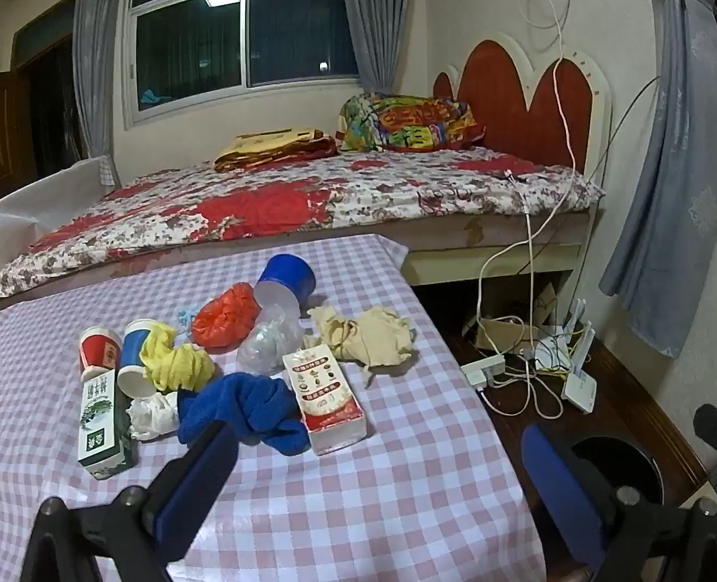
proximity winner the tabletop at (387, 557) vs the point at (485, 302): the tabletop at (387, 557)
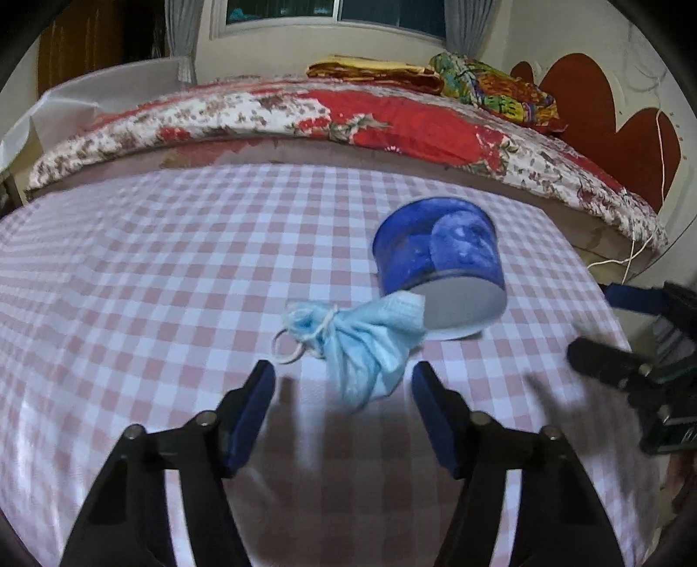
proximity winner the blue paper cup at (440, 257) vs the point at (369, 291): the blue paper cup at (440, 257)
